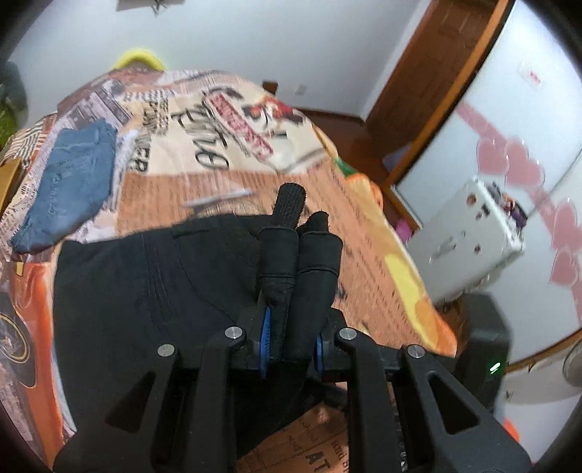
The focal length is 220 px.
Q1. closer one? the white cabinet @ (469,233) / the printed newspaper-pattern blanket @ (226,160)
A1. the printed newspaper-pattern blanket

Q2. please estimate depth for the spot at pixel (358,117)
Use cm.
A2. ~210.1 cm

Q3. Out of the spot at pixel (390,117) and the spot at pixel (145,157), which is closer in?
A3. the spot at pixel (145,157)

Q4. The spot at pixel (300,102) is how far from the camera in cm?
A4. ~168.9 cm

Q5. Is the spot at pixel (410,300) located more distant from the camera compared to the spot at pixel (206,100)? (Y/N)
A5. N

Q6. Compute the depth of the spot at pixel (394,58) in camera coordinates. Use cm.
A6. ~148.4 cm

